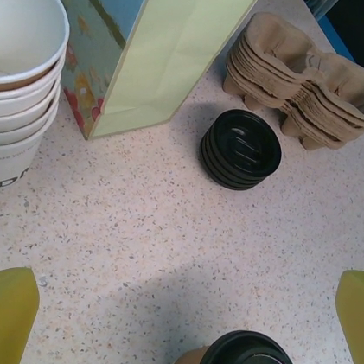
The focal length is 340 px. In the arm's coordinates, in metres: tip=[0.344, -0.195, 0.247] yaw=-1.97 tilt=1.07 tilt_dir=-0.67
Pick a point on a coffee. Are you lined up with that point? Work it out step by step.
Coffee: pixel (244, 355)
Spot straight below the gripper: (60, 333)
Gap right in the picture ≈ 0.107 m
Gap up in the picture ≈ -0.015 m
Picture right, in the arm's axes = (cos(yaw), sin(yaw)) = (cos(-1.97), sin(-1.97)) = (-0.389, -0.921)
Picture up, in the arm's axes = (-sin(yaw), cos(yaw)) = (0.921, -0.389)
Move = gap right · picture right + gap up · picture up = 0.107 · (-0.389, -0.921) + (-0.015) · (0.921, -0.389) = (-0.055, -0.093) m
Goal = tip + move = (0.344, -0.195) + (-0.055, -0.093) = (0.289, -0.288) m
Length of the move = √((-0.055)² + (-0.093)²) = 0.108 m
Lined up (within 0.02 m)? 0.108 ≥ 0.02, so no
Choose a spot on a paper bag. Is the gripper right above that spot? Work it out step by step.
Paper bag: pixel (182, 34)
Spot straight below the gripper: (60, 333)
Gap right in the picture ≈ 0.031 m
Gap up in the picture ≈ 0.207 m
Picture right, in the arm's axes = (cos(yaw), sin(yaw)) = (cos(-1.97), sin(-1.97)) = (-0.389, -0.921)
Picture up, in the arm's axes = (-sin(yaw), cos(yaw)) = (0.921, -0.389)
Move = gap right · picture right + gap up · picture up = 0.031 · (-0.389, -0.921) + 0.207 · (0.921, -0.389) = (0.179, -0.109) m
Goal = tip + move = (0.344, -0.195) + (0.179, -0.109) = (0.523, -0.304) m
Length of the move = √(0.179² + (-0.109)²) = 0.210 m
Lined up (within 0.02 m)? 0.210 ≥ 0.02, so no
